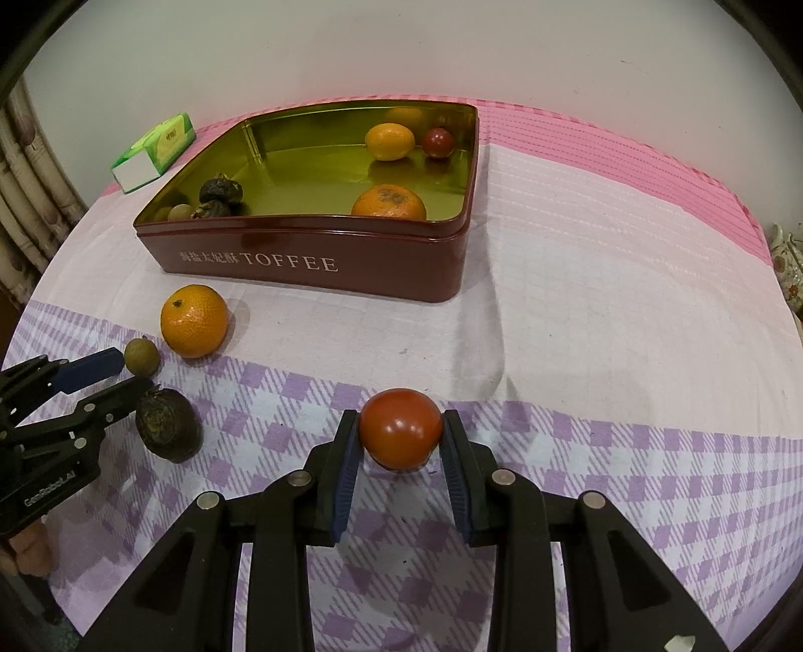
Tell me the width of the glossy red tomato near (400, 422) in the real world. Use centimeters. No need to be exact. Reply in plain English. Answer: Probably around 3 centimetres.
Based on this photo, what's the distance between the glossy red tomato near (400, 422) and the dark wrinkled fruit near (168, 426), in centimeters? No need to be exact. Reply in plain English. Answer: Just about 11 centimetres.
